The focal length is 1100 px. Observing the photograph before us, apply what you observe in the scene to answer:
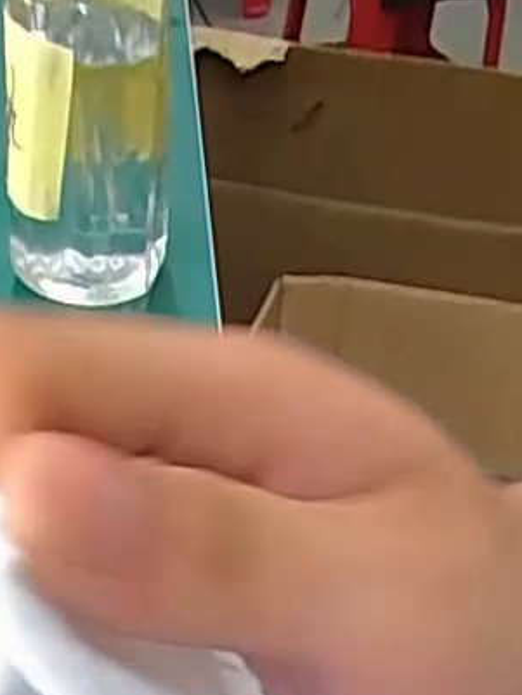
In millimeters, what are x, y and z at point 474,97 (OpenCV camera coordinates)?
(203, -237, 1108)

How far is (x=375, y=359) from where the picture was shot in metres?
1.063

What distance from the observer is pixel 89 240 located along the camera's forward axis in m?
0.523

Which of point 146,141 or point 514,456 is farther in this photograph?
point 514,456

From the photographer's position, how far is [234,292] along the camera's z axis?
3.671 ft

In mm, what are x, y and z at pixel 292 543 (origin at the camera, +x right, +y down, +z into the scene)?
(4, 26, 148)

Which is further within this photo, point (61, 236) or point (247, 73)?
point (247, 73)

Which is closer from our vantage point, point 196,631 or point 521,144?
point 196,631

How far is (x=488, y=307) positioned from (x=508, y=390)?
0.082m

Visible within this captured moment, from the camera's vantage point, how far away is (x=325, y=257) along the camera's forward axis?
1.205 meters

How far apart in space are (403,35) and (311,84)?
1046 mm

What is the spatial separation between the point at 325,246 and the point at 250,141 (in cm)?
15.4

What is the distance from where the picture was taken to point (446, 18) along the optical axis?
216.6 cm

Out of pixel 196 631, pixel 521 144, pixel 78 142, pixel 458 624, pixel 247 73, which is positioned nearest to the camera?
pixel 196 631

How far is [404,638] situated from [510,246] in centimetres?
113.3

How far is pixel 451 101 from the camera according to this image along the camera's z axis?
1.111 meters

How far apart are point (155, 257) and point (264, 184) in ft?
2.160

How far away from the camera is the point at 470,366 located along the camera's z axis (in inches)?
41.99

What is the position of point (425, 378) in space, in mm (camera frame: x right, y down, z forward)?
(157, 31, 1071)

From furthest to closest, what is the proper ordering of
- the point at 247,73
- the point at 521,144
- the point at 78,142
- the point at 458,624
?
the point at 521,144 → the point at 247,73 → the point at 78,142 → the point at 458,624

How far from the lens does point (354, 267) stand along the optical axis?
1227 mm

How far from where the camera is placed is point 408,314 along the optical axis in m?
1.057
